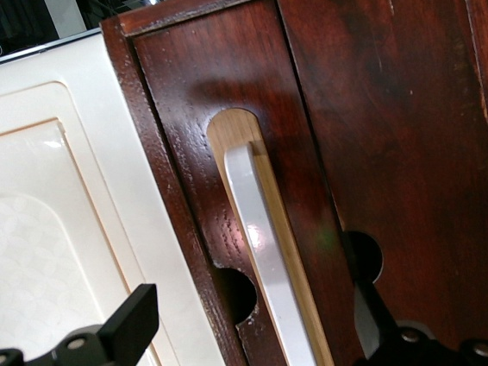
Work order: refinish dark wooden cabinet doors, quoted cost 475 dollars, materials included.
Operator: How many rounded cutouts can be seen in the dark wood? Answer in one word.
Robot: Two
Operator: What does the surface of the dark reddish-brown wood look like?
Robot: Glossy with visible grain
Operator: What about the handle seen at (254, 228), within 10 mm of the jaw tips? Write 1 for yes and 0 for no.
Robot: 0
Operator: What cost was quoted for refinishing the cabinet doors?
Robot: 475 dollars
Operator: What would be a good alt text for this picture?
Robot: A white handle on a light wood backing rests against dark, glossy wooden panels beside a cream panel.
